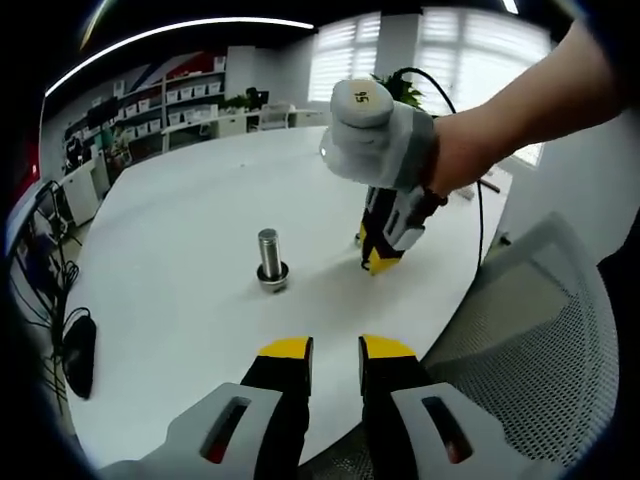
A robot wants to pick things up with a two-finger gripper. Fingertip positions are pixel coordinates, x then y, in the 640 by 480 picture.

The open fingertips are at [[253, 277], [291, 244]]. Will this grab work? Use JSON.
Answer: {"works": true}

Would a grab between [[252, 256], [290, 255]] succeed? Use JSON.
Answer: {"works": true}

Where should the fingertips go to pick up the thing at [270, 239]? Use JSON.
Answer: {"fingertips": [[251, 262], [290, 257]]}

